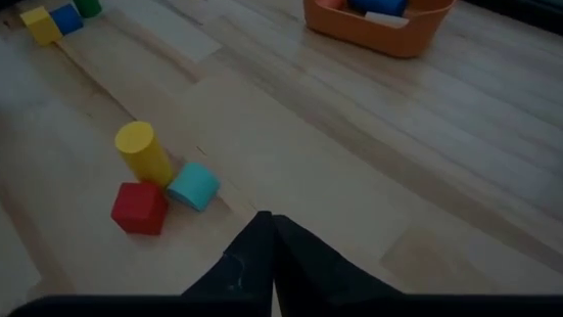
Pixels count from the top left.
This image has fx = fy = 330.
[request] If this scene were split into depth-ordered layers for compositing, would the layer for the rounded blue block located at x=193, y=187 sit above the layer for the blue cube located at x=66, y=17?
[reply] yes
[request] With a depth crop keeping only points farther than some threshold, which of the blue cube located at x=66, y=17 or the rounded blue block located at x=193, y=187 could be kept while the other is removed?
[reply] the blue cube
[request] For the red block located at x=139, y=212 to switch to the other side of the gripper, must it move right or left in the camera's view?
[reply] right
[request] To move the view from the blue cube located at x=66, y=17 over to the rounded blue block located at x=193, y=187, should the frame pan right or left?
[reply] right
